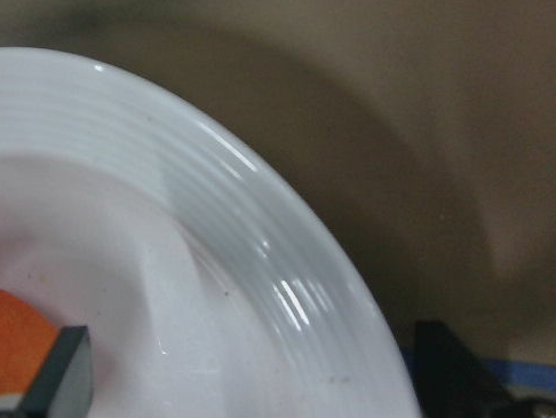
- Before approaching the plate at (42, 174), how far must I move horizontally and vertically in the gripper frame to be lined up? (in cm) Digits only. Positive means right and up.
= [-6.5, 4.8]
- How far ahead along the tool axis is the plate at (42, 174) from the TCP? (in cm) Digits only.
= 1.2
